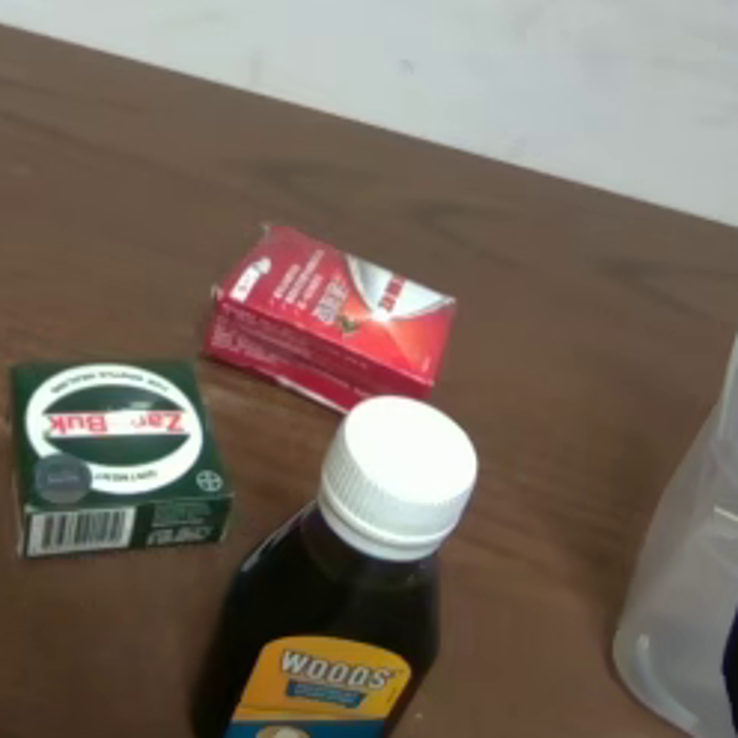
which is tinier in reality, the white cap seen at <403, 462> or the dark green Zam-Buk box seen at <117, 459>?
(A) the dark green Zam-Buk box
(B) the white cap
(B)
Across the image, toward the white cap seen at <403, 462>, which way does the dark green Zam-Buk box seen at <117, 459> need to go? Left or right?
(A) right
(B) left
(A)
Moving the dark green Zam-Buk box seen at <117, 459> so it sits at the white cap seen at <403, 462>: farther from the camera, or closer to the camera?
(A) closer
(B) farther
(A)
